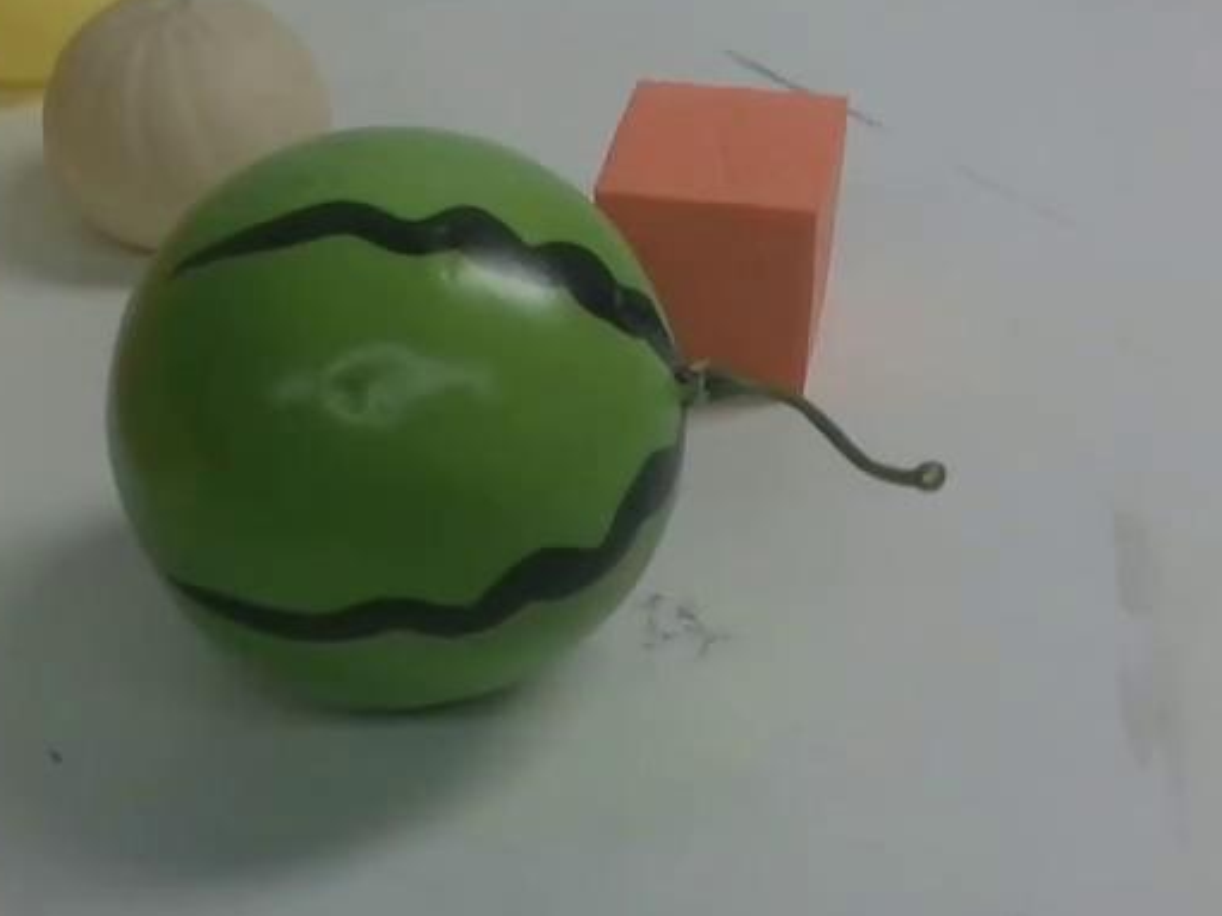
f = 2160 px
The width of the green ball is 0.069 meters.
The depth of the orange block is 0.317 meters.
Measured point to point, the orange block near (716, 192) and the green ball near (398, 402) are 0.092 meters apart.
